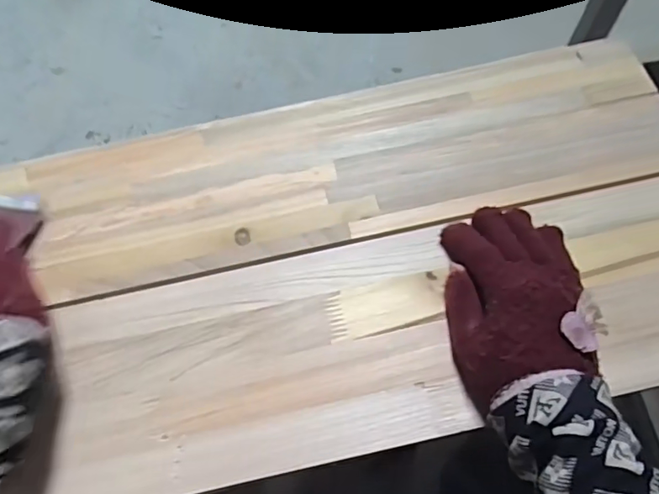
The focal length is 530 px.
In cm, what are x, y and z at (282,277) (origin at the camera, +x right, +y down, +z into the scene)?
(-3.7, 2.4, 41.9)

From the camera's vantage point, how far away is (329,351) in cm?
39.4

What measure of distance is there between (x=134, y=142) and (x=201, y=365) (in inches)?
8.66

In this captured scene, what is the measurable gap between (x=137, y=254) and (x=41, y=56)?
974mm

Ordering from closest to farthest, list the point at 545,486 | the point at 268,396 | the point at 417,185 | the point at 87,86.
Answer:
the point at 545,486 → the point at 268,396 → the point at 417,185 → the point at 87,86

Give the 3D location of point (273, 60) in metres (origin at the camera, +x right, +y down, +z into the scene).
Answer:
(-0.123, -0.410, 1.163)

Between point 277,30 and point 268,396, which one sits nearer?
point 268,396

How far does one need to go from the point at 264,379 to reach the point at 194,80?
35.64 inches

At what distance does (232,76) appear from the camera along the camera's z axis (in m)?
1.135

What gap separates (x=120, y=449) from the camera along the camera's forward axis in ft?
1.230

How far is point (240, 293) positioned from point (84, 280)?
13.1 centimetres

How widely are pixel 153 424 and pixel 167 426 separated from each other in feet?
0.035

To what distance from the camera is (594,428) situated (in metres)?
0.302

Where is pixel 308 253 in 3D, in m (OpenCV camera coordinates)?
(-0.017, 0.005, 0.429)

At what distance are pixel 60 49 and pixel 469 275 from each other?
1.152m

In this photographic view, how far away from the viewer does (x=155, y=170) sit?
0.468 m

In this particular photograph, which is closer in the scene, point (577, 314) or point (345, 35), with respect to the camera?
point (577, 314)

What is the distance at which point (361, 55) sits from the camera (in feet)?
3.819

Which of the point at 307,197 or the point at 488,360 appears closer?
the point at 488,360

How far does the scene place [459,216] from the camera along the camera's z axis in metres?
0.426

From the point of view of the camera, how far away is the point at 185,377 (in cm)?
39.6

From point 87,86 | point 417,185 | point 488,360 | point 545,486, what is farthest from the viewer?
point 87,86

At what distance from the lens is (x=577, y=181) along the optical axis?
1.440 feet
